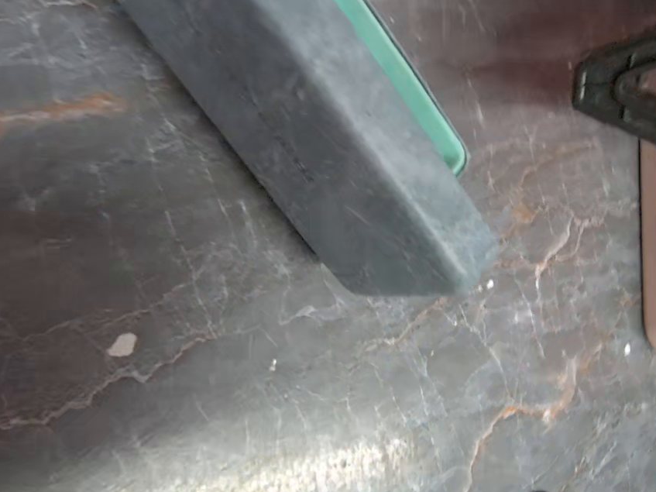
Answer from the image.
Input: Can you tell me whether the point at (x=166, y=411) or the point at (x=259, y=129) is closer to the camera?
Output: the point at (x=259, y=129)
Input: Depth reading at the point at (x=6, y=404)? (in centimeters)
Output: approximately 16.3 cm
Input: How far does the point at (x=426, y=486) lie from the point of view of this shot? (in centimeters)
Output: approximately 22.3 cm
Input: Quick check: how far is the point at (x=166, y=411) from the point at (x=259, y=129)? (in centimeters)
Output: approximately 9.6 cm
